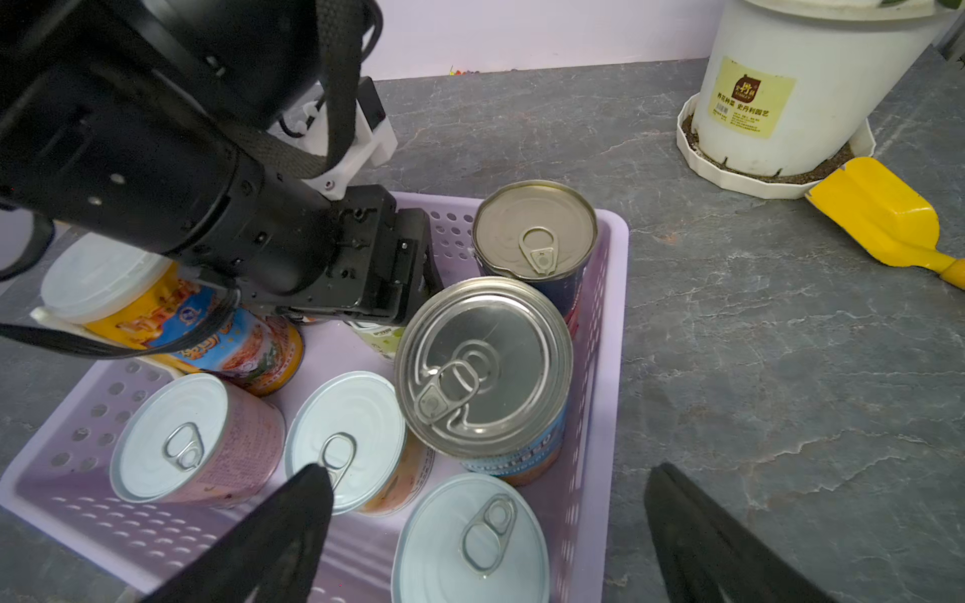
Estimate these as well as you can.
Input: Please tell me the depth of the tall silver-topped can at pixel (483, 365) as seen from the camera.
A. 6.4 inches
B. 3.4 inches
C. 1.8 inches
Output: A. 6.4 inches
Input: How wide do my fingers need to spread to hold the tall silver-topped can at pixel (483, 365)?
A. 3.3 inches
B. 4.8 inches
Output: A. 3.3 inches
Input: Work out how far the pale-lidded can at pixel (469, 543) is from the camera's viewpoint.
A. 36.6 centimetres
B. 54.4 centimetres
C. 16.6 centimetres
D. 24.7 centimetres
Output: C. 16.6 centimetres
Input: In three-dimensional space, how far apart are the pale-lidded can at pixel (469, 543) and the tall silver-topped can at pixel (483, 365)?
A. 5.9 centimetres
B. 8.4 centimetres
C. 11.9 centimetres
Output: B. 8.4 centimetres
